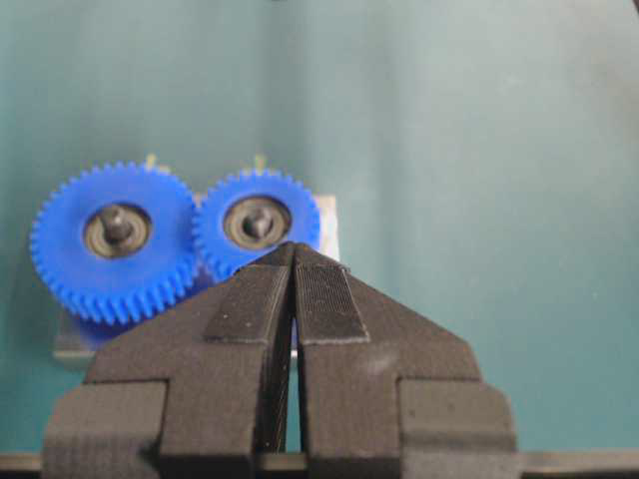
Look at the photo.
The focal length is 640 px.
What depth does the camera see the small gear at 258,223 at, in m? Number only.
0.310
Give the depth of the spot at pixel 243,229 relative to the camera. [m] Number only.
0.317
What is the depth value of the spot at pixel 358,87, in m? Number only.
0.468
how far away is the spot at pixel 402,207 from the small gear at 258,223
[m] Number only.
0.136
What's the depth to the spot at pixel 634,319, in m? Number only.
0.379
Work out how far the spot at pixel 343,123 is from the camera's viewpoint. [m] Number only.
0.449
